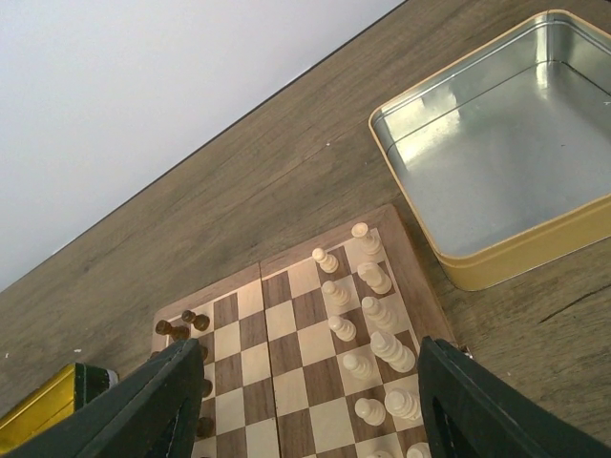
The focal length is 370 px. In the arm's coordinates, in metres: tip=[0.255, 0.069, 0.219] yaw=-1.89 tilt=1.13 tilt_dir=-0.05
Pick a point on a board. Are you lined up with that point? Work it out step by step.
Board: at (283, 398)
Where the gripper would land if lowered vertically: (465, 441)
Gap right in the image ≈ -0.124 m
Gap up in the image ≈ 0.033 m
Image right, in the arm's axes = (cos(yaw), sin(yaw)) = (cos(-1.89), sin(-1.89)) = (-0.314, -0.949)
Image up, in the arm's axes = (-sin(yaw), cos(yaw)) = (0.949, -0.314)
Move = gap right · image right + gap up · image up = -0.124 · (-0.314, -0.949) + 0.033 · (0.949, -0.314) = (0.070, 0.107) m
New position = tip + move = (0.255, 0.069) + (0.070, 0.107) = (0.325, 0.176) m
Length of the move = √(0.070² + 0.107²) = 0.128 m
Lined up (within 0.02 m)? 0.128 ≥ 0.02, so no
